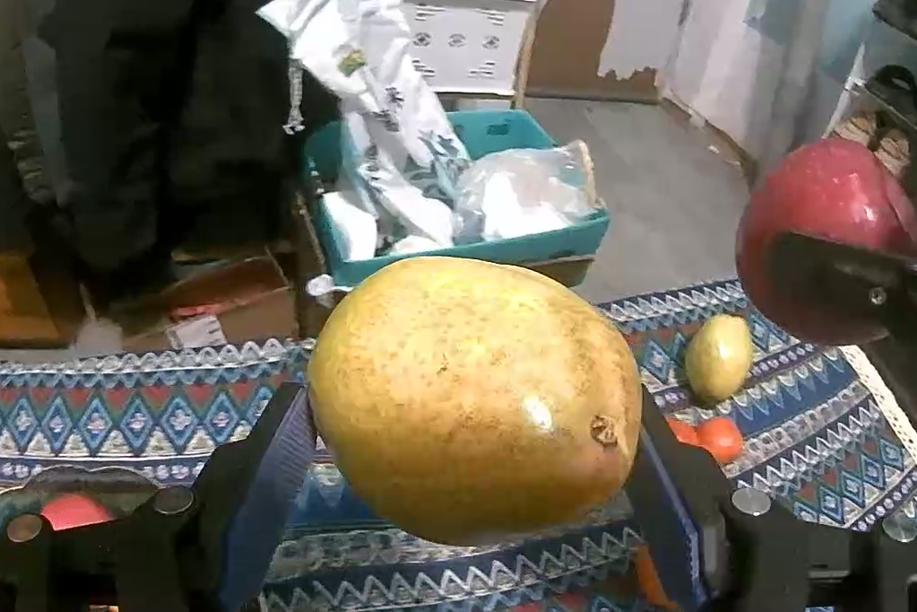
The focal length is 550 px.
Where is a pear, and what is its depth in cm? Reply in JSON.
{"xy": [476, 400], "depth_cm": 8.0}
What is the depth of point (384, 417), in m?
0.085
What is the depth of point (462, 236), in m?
0.657
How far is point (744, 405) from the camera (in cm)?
46.7
